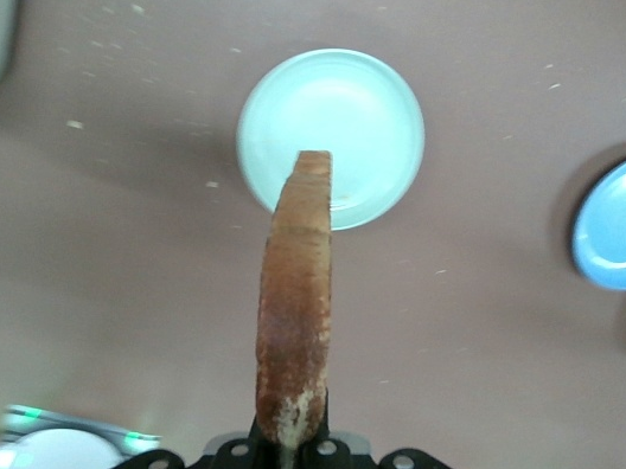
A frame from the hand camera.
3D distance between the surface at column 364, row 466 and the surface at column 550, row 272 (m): 0.61
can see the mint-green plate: Yes
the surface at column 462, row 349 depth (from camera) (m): 0.67
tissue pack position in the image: Can't see any tissue pack
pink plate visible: No
